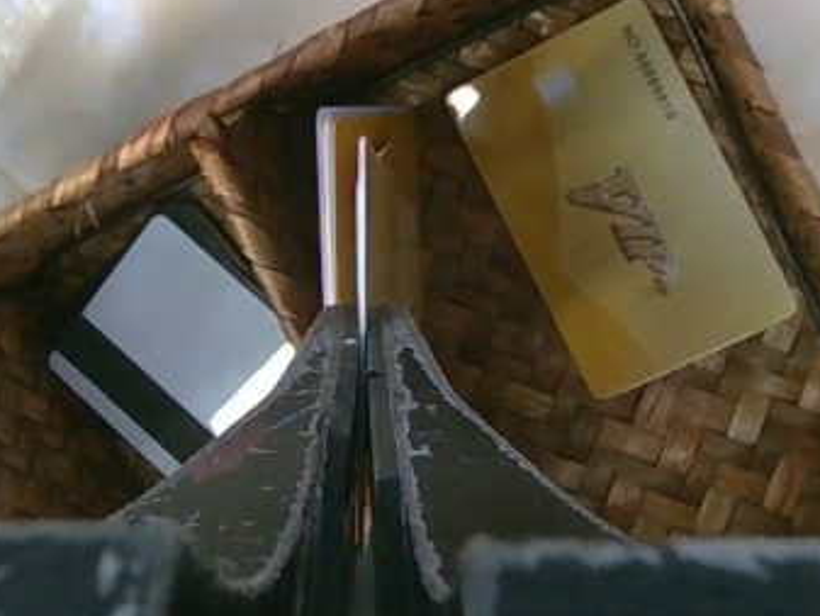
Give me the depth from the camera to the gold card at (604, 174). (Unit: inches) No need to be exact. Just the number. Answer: 10
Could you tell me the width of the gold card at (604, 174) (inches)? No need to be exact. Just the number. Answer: 2
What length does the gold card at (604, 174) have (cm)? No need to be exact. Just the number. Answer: 8
